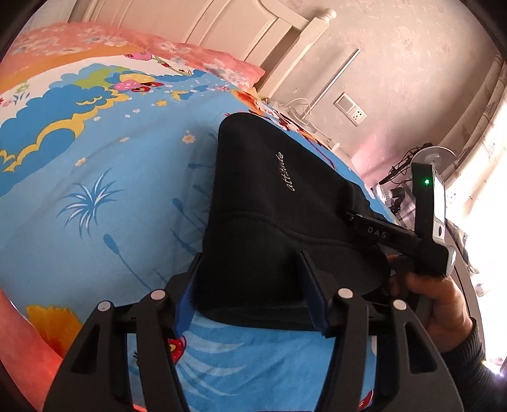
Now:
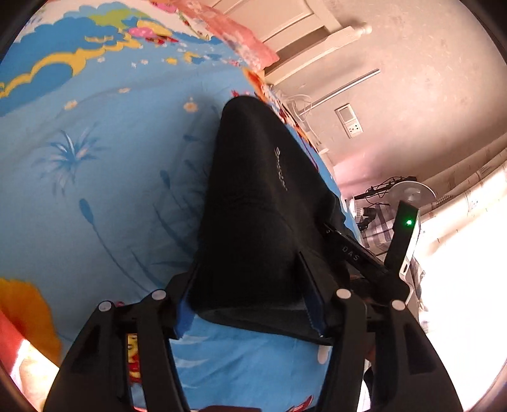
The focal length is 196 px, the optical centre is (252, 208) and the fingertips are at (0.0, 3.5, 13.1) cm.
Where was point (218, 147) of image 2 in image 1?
[217, 168]
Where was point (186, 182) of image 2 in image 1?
[198, 204]
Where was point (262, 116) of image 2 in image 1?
[257, 128]
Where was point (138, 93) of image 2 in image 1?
[138, 139]
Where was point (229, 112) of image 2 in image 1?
[222, 133]
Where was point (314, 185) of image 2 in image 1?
[328, 180]
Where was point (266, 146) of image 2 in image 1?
[263, 156]
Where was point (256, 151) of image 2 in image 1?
[250, 163]
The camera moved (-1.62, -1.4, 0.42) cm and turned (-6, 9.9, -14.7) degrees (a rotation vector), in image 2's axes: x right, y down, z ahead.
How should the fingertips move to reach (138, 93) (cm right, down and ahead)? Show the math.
Match in image 1: (138, 139)
Lens distortion: too large to triangulate
Depth ≈ 13.4 cm
Right of the camera ≈ -10.4 cm
Down from the camera ≈ -10.5 cm
Offset = (right, down, depth) − fingertips = (-10.4, -10.5, 13.4) − (0.0, 3.5, 13.1) = (-10.4, -14.0, 0.3) cm
Between the fingers? no
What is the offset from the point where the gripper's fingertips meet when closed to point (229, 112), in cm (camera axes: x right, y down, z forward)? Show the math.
Match in image 1: (222, 133)
Lens distortion: too large to triangulate
Depth ≈ 17.3 cm
Right of the camera ≈ -2.2 cm
Down from the camera ≈ -9.3 cm
Offset = (right, down, depth) − fingertips = (-2.2, -9.3, 17.3) − (0.0, 3.5, 13.1) = (-2.2, -12.8, 4.2) cm
Between the fingers? no
